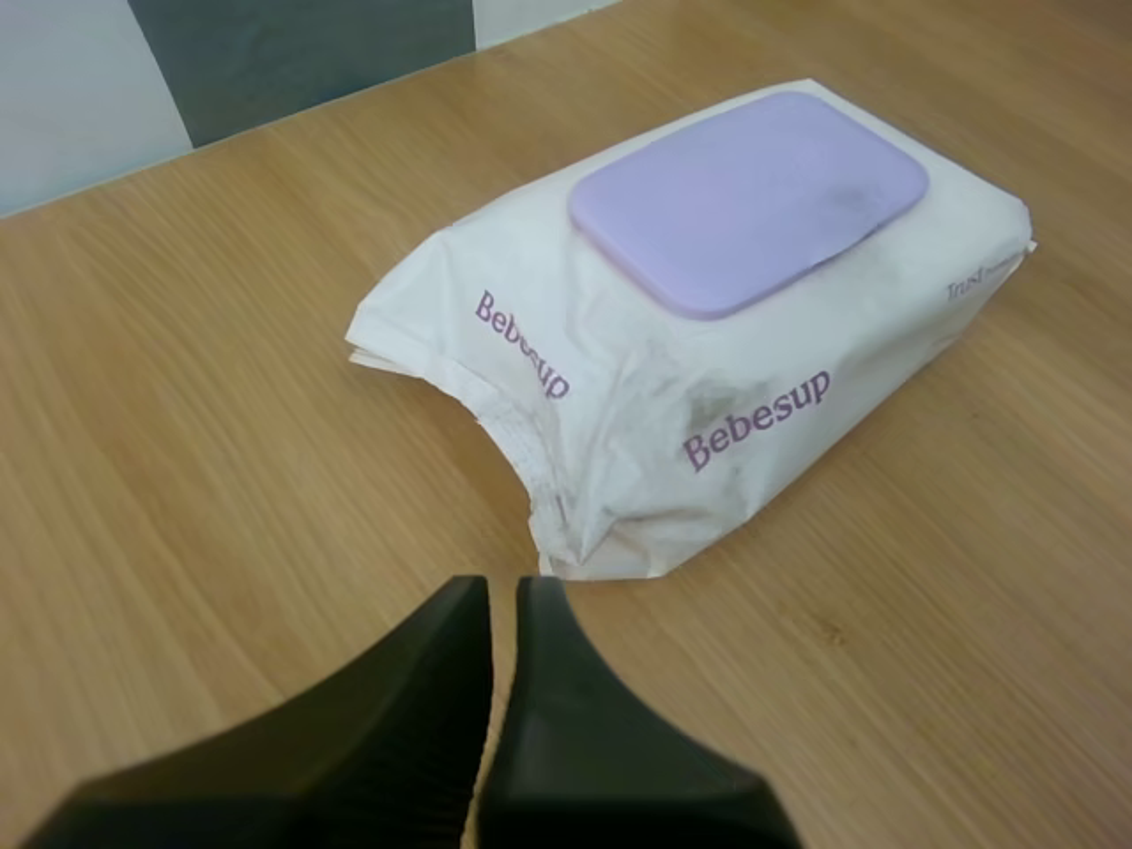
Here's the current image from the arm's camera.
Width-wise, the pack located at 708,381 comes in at 12.1 cm.
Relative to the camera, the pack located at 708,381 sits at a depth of 18.2 cm.
